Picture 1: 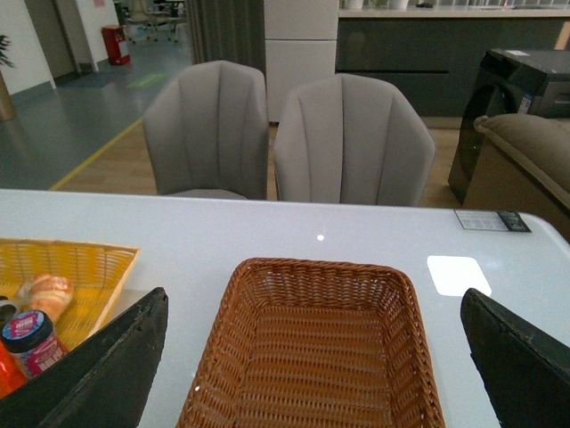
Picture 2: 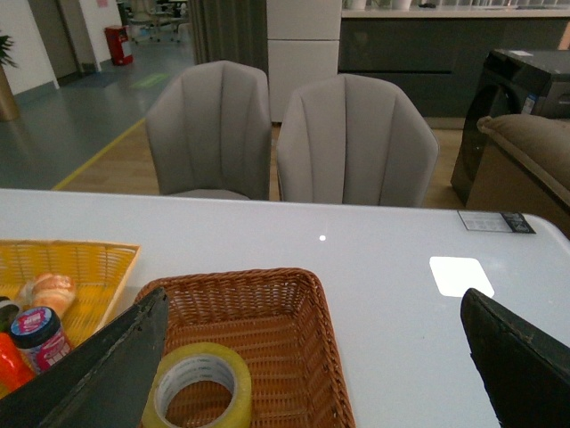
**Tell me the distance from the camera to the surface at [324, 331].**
42 centimetres

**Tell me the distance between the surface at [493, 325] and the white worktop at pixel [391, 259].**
61 centimetres

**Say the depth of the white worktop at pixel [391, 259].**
67 centimetres

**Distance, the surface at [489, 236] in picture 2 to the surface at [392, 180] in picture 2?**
35 centimetres

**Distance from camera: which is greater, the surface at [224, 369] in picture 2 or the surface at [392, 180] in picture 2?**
The surface at [392, 180] in picture 2

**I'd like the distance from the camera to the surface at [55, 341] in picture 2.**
42 centimetres

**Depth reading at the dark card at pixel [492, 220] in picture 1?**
78 centimetres

